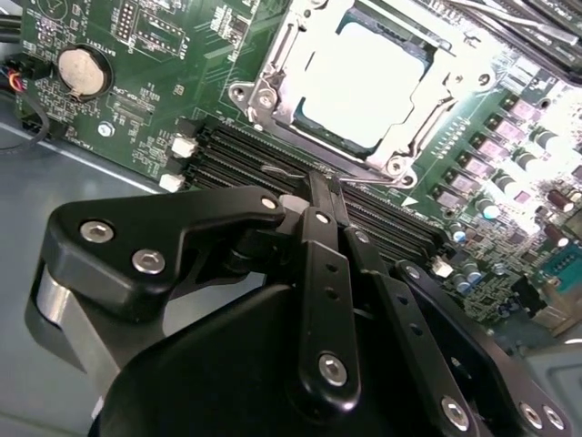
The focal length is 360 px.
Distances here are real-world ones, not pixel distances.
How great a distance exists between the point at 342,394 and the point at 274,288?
0.033 meters

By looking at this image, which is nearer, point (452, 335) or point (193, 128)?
point (452, 335)

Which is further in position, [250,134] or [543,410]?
[250,134]

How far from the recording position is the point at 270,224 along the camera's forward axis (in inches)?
4.25

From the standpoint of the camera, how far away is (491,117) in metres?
0.166

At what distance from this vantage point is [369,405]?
6.8 cm

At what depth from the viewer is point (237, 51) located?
0.156 meters

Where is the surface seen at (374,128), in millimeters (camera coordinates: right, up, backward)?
(38, 40, -164)

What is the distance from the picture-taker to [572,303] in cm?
19.5

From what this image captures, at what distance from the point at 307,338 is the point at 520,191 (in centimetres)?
16.8

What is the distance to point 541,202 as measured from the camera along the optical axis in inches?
7.38

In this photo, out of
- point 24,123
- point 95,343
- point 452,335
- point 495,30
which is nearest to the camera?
point 95,343

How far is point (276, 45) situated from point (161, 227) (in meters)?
0.103

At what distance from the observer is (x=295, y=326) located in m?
0.073

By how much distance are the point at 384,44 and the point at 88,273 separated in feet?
0.445

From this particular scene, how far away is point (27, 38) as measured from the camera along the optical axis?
6.21 inches

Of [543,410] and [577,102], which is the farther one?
[577,102]

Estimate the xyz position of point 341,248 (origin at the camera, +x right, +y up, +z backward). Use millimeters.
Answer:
(17, -11, -119)

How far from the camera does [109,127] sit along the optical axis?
0.576 ft

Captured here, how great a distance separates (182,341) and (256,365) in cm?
1.4

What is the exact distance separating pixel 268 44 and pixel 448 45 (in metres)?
0.076

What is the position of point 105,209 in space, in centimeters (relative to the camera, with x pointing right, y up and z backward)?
(-4.0, 0.1, -7.8)

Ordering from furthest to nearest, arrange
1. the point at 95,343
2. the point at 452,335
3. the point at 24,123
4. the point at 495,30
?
the point at 24,123 > the point at 495,30 > the point at 452,335 > the point at 95,343
